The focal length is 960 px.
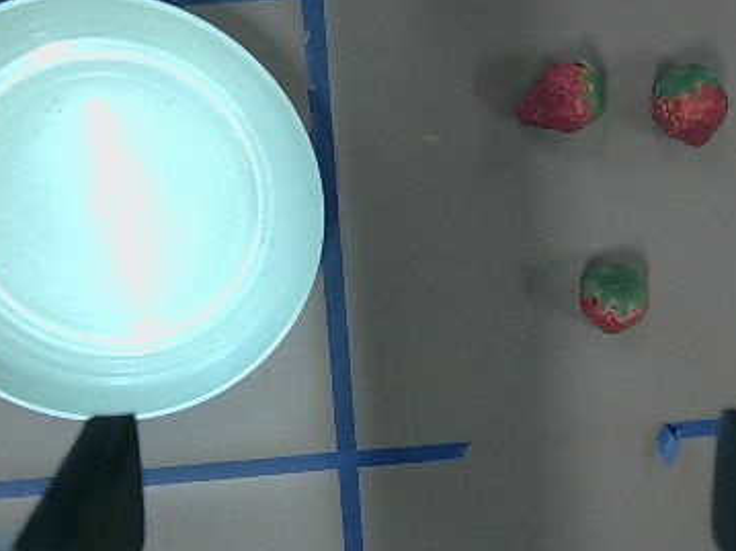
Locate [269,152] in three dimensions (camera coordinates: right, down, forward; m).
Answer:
(-0.044, -0.055, 0.423)

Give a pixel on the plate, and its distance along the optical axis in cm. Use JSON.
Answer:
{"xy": [95, 201], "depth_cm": 43.4}

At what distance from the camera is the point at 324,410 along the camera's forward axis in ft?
1.59

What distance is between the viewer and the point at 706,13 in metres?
0.42

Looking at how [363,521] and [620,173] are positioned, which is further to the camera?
[363,521]

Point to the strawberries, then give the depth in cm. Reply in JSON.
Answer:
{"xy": [616, 295], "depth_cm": 44.3}

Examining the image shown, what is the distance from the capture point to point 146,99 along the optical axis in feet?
1.37

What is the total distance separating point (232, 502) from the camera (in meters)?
0.50

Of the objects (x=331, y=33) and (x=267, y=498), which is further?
(x=267, y=498)

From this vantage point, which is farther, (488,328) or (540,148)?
(488,328)

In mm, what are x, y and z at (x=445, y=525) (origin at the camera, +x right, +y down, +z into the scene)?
(41, 130, 512)

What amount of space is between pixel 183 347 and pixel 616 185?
0.22 m

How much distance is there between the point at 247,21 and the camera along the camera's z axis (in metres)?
0.41

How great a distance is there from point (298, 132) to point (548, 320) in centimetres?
15.8

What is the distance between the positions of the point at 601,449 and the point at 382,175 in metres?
0.19

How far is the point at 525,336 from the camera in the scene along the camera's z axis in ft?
1.56

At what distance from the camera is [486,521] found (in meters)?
0.51

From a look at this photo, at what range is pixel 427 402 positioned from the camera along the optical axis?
0.49 meters

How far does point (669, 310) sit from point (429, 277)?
120mm
